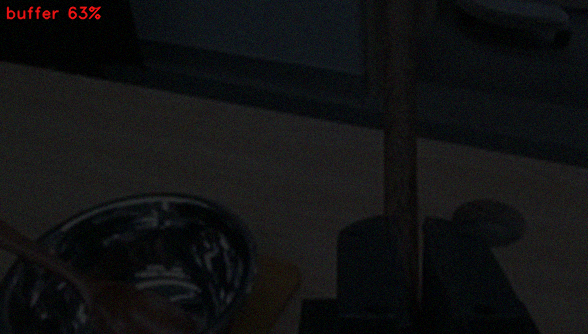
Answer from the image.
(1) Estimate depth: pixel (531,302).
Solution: 33.6 centimetres
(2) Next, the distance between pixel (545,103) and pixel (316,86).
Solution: 64.9 centimetres
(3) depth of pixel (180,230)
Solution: 36.7 centimetres
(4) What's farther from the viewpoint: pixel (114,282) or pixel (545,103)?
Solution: pixel (545,103)
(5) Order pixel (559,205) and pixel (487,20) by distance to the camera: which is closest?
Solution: pixel (559,205)
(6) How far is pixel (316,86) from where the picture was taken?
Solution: 178.7 centimetres
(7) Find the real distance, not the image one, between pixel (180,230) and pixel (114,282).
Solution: 4.9 centimetres
